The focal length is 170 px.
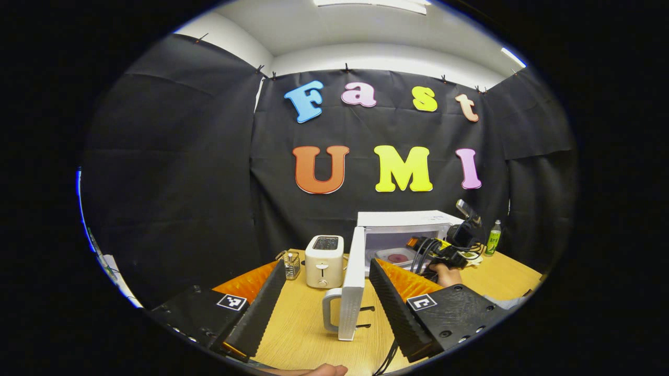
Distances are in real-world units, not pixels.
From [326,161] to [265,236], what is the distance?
60.8 centimetres

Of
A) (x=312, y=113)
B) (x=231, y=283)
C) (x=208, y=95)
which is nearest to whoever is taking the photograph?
(x=231, y=283)

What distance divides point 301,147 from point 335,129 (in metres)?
0.225

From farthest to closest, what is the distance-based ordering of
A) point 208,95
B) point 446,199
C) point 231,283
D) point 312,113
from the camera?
point 312,113, point 446,199, point 208,95, point 231,283

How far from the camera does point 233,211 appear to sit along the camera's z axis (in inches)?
29.79

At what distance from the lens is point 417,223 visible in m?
0.486

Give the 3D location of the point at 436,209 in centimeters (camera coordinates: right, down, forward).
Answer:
(60.0, 12.3, 81.7)

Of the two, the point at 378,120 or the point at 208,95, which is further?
the point at 378,120

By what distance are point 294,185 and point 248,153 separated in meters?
0.347

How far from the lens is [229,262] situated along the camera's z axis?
687 mm

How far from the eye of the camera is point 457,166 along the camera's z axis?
2.642ft

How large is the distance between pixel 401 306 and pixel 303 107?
109.7cm

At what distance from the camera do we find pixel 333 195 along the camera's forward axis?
2.904 ft

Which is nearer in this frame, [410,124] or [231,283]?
[231,283]

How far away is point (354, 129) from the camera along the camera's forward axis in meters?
0.894

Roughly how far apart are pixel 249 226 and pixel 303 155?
0.554 m

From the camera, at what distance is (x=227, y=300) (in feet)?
0.199

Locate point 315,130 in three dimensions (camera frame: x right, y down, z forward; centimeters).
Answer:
(-9.3, -39.5, 91.0)

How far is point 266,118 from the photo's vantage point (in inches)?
34.80

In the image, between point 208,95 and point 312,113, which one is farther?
point 312,113

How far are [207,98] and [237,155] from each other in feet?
1.349

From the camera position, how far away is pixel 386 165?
86.7 centimetres

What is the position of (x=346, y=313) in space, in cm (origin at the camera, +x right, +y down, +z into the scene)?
(2.2, 20.9, 18.6)
